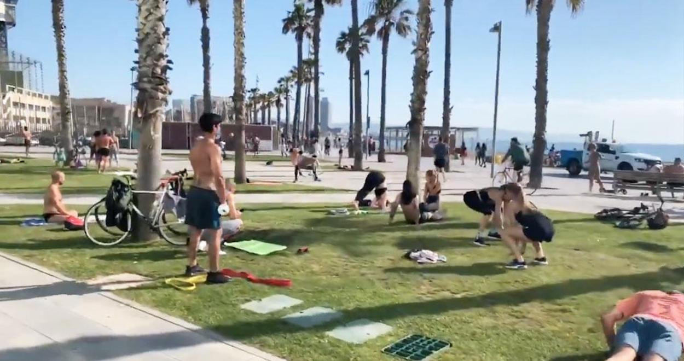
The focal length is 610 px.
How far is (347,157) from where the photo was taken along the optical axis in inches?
1725

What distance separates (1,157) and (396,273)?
2475 centimetres

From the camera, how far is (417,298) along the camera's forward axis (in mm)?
6035

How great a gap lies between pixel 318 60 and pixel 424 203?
103 ft

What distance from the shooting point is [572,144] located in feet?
244

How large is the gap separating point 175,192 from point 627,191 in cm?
1574

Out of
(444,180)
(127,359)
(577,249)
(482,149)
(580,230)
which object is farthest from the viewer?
(482,149)

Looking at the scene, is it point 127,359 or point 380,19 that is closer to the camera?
point 127,359

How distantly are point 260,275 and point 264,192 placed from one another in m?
8.88

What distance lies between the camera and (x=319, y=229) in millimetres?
9828

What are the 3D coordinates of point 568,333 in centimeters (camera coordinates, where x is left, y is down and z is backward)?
(-191, 129, -514)

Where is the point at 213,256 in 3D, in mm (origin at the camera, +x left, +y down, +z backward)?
(1341, 794, -6348)

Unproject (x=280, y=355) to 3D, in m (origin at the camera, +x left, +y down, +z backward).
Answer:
(0.45, 1.28, -4.45)

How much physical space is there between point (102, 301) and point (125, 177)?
3.36 meters

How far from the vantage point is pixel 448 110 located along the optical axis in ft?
99.0

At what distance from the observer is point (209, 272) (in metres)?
6.41

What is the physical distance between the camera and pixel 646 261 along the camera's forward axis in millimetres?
8156

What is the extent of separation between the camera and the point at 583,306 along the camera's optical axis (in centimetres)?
600

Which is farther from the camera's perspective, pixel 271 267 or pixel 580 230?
pixel 580 230

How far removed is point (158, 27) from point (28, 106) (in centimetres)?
6885

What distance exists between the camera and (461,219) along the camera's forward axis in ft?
37.1

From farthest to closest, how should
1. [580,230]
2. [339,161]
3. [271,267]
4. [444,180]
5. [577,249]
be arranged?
1. [339,161]
2. [444,180]
3. [580,230]
4. [577,249]
5. [271,267]

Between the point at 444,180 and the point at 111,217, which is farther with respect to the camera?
the point at 444,180
